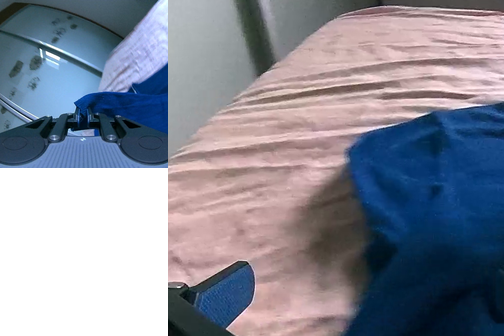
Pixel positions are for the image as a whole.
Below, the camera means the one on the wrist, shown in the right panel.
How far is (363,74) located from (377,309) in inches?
14.24

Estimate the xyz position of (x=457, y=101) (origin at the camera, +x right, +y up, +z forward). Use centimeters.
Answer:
(13.2, 7.4, 39.1)

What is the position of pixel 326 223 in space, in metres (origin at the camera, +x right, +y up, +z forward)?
(-0.007, -0.042, 0.280)

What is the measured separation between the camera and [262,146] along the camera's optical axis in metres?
0.379

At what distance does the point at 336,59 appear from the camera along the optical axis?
55.3 cm

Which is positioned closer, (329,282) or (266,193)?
(329,282)

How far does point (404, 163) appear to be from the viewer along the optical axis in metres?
0.318

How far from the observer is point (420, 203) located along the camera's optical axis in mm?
243

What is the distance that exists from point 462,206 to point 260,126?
24.5cm

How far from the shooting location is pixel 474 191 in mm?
280

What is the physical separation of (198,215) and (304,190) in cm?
9.8

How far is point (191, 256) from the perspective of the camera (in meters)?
0.277

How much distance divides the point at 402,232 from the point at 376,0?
5.138 ft

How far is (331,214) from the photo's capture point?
287 mm

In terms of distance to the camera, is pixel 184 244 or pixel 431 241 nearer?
pixel 431 241

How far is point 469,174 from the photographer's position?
0.972ft

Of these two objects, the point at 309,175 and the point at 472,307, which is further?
the point at 309,175
